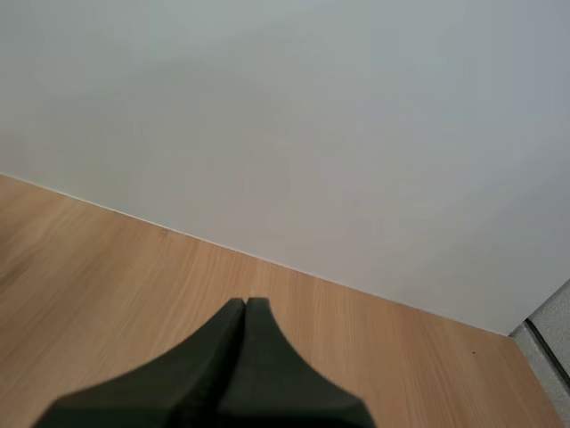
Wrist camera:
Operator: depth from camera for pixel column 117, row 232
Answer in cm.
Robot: 43.0 centimetres.
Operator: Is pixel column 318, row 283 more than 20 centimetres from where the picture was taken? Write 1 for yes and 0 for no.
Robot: 1
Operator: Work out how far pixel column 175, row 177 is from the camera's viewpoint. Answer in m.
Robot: 0.424 metres.
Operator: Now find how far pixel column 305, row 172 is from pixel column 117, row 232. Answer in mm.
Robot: 247 millimetres.
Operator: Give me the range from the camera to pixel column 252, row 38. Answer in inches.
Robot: 13.1 inches.
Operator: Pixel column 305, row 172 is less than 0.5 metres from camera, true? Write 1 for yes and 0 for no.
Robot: 1
